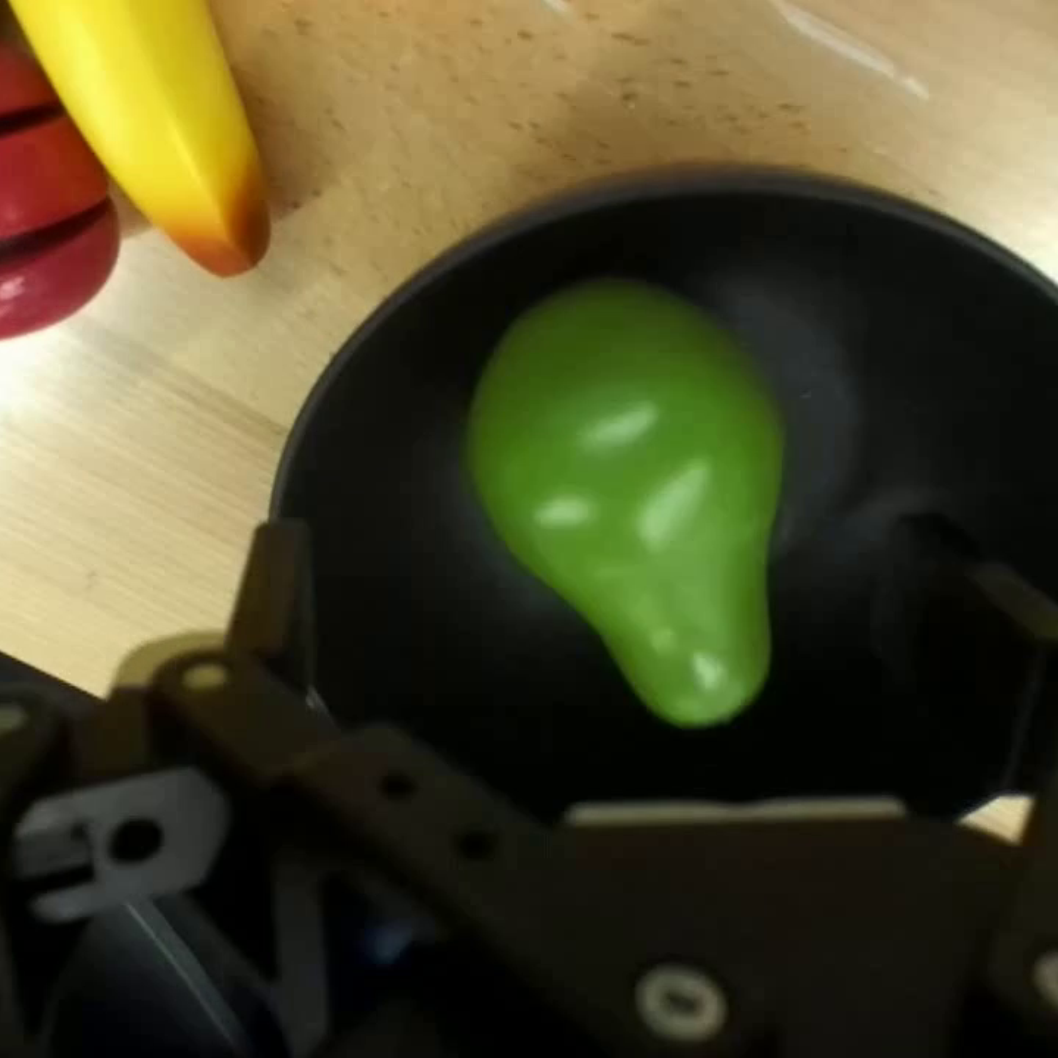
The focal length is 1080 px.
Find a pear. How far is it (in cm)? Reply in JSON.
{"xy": [625, 426], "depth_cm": 20.1}
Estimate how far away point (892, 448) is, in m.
0.246
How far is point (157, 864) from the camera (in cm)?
10.7
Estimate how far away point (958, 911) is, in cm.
8.3
